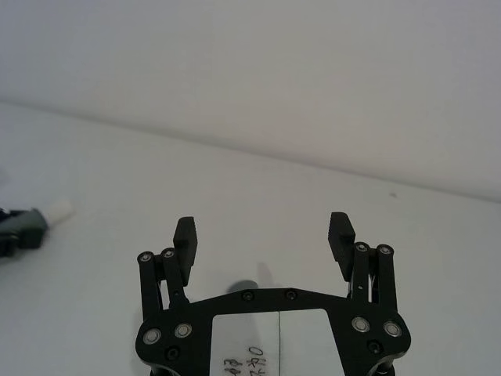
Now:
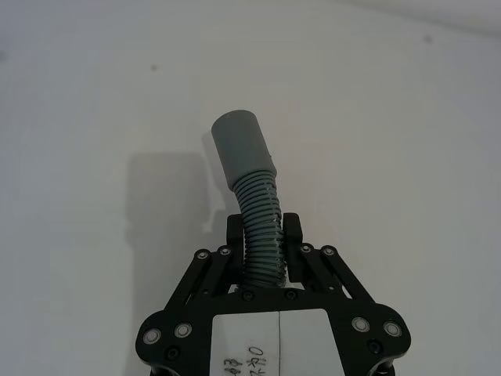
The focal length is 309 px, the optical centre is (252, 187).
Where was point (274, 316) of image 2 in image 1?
moved
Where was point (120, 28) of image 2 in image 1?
[154, 185]
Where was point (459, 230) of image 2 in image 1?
[427, 347]
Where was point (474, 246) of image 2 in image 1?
[443, 362]
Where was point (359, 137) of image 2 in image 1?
[335, 265]
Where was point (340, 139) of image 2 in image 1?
[319, 267]
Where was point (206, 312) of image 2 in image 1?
on the gripper
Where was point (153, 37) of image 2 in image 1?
[177, 190]
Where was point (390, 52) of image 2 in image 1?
[356, 199]
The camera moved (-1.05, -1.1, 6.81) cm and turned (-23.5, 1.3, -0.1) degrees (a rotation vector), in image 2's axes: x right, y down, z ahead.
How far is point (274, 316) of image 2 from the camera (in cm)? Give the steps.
Match in image 1: it moved, so can't triangulate
Depth by eye: about 10.9 cm
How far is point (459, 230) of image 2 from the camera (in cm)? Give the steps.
Match in image 1: (427, 347)
Lens distortion: small
With the camera's turn undone = (427, 347) rotated by (23.5, -1.3, 0.1) degrees = (399, 207)
Disparity in x = 399 - 459 = -60 px
Pixels from centre = 399 - 252 = 147 px
Depth = (focal length * move right - pixels from centre * move ahead) / disparity = (309 * (-1.05) - 147 * 6.81) / (-60) = (-324.45 - 1001.07) / (-60) = -1325.52 / (-60) = 22.1 cm
